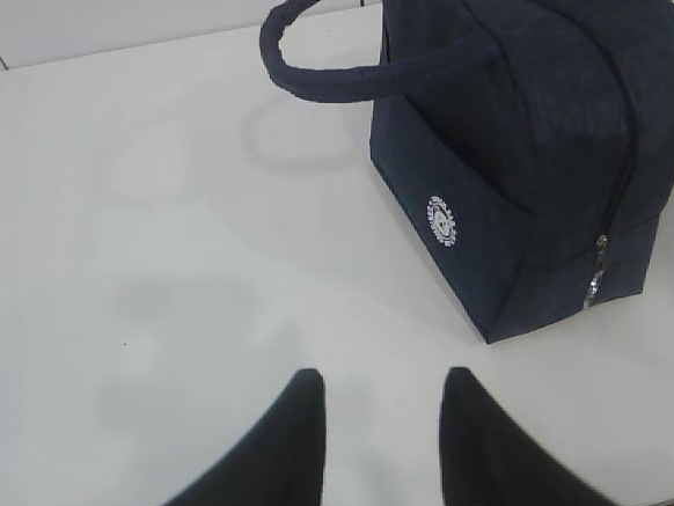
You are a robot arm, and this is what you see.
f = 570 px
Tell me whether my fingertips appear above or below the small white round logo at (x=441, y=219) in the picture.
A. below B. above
A
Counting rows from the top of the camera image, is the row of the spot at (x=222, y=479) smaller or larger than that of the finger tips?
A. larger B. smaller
A
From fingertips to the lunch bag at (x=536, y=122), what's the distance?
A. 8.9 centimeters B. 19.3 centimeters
B
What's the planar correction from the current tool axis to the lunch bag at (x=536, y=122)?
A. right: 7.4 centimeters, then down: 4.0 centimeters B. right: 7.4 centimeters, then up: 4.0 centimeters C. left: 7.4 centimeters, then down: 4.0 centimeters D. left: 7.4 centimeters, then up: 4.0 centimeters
B
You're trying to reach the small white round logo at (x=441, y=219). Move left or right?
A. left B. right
B
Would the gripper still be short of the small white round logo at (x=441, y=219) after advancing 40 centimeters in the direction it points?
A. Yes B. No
B
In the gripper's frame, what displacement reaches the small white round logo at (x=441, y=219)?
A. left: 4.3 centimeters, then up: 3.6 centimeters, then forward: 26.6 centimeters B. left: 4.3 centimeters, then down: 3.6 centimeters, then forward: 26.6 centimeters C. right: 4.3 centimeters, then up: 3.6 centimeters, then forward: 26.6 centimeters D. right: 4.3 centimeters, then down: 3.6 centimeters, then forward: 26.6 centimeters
D
